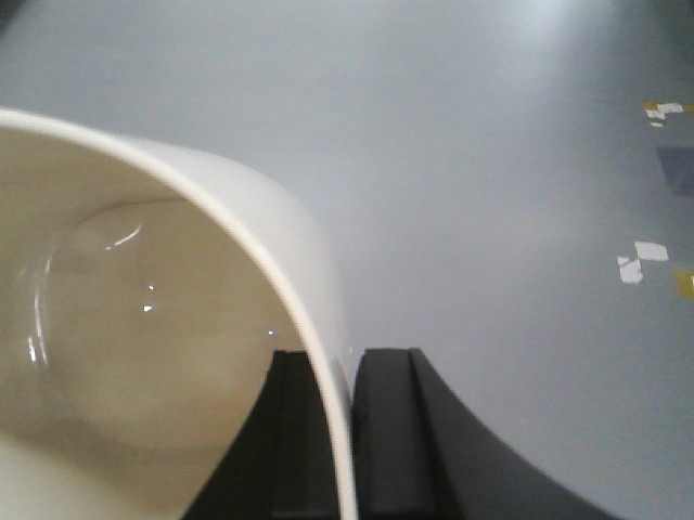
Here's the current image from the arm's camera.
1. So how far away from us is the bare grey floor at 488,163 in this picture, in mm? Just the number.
1513
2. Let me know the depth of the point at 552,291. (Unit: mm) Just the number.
1216
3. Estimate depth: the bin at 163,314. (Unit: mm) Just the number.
188
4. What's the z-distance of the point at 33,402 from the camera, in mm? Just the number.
169
